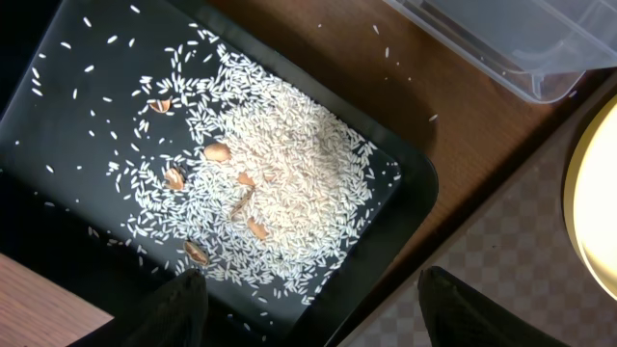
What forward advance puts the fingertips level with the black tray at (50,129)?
13.0 cm
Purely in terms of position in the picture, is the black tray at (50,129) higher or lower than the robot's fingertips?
higher
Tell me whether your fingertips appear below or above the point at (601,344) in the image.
above
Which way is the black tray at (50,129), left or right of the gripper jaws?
left
